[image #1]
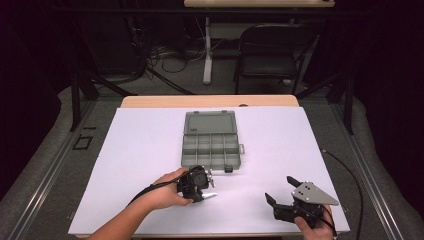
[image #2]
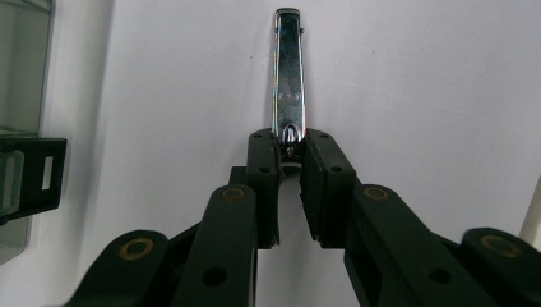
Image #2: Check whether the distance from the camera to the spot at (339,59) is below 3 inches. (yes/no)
no

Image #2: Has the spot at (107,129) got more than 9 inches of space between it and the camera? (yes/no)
no

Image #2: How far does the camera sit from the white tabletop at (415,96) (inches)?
4.2 inches

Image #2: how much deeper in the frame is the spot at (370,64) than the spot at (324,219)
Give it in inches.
1.2 inches

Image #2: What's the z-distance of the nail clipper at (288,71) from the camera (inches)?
3.7 inches

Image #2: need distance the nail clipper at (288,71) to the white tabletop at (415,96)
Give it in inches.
2.0 inches

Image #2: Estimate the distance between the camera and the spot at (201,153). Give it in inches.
4.2 inches

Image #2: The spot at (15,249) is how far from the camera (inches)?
4.4 inches

